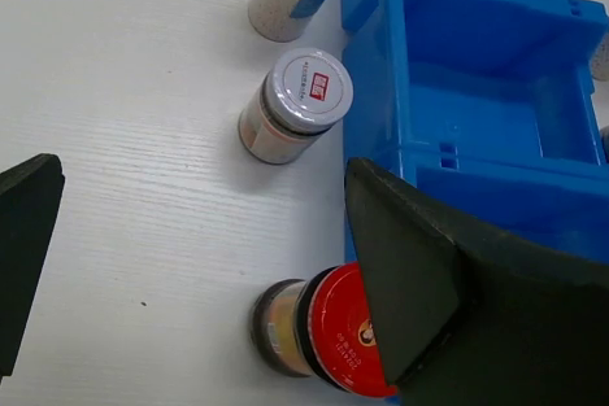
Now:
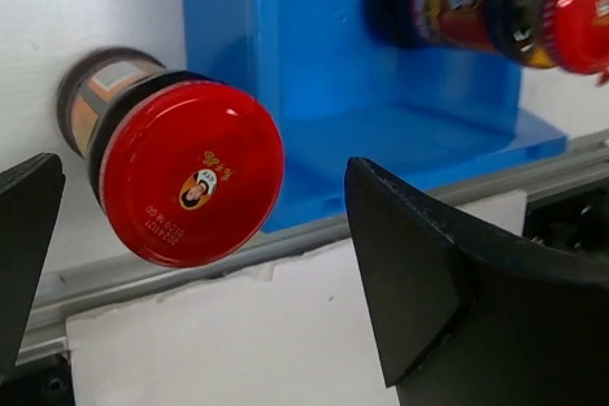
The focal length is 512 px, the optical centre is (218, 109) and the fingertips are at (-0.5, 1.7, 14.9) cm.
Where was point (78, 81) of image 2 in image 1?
[271, 296]
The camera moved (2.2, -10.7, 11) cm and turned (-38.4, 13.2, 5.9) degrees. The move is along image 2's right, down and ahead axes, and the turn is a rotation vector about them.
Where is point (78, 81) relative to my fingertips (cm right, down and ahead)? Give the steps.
Match in image 1: (271, 296)
Lens distortion: small
Corrected for the turn = (271, 296) rotated by (38.4, -13.2, -5.9) degrees = (149, -62)
Disparity in y = -62 - 81 = -143 px
Pixels from centre = -62 - 109 = -171 px
Depth = (focal length * move down - pixels from centre * move ahead) / disparity = (512 * (-10.7) - (-171) * 11) / (-143) = (-5478.4 - (-1881)) / (-143) = -3597.4 / (-143) = 25.2 cm
Right of the camera = (x - centre x) * depth / focal length = (78 - 218) * 25.2 / 512 = -6.9 cm
Down from the camera = (y - centre y) * depth / focal length = (81 - 109) * 25.2 / 512 = -1.4 cm
Offset = (right, down, depth) - fingertips = (-6.9, -1.4, 25.2) - (-0.5, 1.7, 14.9) = (-6.4, -3.1, 10.3) cm
Would closing now pinch that exact spot? no
